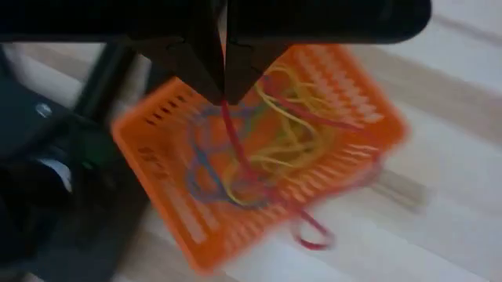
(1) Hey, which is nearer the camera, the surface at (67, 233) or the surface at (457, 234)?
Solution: the surface at (67, 233)
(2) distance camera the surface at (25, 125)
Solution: 206 millimetres
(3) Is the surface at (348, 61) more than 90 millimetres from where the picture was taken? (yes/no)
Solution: yes
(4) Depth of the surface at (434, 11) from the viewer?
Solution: 212 millimetres
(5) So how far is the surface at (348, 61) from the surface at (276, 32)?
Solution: 137 millimetres
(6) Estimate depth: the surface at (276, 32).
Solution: 36 millimetres
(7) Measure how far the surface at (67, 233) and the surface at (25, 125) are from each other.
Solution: 114 millimetres
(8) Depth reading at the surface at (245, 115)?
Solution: 213 millimetres
